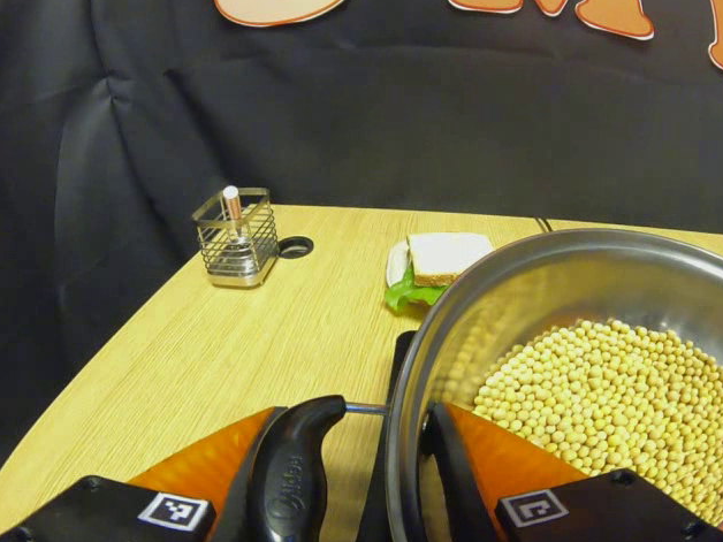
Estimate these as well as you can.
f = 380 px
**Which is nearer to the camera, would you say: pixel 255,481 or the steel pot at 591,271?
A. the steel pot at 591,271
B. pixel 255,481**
B

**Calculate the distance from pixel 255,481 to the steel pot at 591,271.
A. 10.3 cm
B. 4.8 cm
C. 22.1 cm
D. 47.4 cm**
C

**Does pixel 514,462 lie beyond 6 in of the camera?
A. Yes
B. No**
B

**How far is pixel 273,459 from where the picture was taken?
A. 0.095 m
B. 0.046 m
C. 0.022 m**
A

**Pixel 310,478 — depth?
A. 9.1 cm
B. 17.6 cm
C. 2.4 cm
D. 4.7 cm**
A

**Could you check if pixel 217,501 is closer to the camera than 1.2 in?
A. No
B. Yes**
A

